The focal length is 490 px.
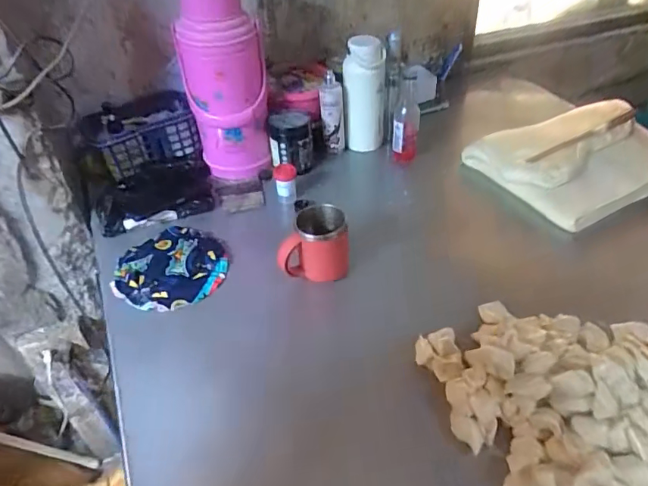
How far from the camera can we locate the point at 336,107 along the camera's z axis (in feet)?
3.48

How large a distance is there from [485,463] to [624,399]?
18.5 centimetres

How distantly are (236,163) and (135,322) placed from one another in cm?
41.7

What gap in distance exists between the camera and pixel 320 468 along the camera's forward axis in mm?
763

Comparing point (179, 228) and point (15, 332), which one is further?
point (15, 332)

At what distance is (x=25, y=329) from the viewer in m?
1.10

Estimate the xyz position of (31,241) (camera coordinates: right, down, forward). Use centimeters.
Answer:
(-55.4, -0.2, 94.8)

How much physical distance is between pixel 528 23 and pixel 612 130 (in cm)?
86.4

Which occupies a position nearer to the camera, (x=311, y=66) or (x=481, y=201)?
(x=481, y=201)

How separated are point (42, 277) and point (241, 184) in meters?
0.45

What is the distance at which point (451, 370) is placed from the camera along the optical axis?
64.9cm

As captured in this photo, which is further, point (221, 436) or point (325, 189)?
point (325, 189)

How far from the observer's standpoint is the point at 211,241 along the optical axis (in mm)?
885

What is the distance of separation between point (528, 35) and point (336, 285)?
1483mm

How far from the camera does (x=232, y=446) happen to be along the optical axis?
0.79 m

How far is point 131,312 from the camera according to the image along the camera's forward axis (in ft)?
2.60

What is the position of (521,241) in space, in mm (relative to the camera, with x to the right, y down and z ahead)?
(382, -2, 924)

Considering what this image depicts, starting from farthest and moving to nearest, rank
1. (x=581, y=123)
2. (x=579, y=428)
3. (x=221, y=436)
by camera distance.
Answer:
1. (x=581, y=123)
2. (x=221, y=436)
3. (x=579, y=428)

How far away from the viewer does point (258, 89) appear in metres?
0.95

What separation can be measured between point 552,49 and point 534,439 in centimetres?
172.7

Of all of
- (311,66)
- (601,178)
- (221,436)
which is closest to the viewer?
(221,436)

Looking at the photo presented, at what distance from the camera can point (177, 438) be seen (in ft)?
2.59

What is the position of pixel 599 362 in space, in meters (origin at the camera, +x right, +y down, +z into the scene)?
(0.332, 0.144, 0.571)
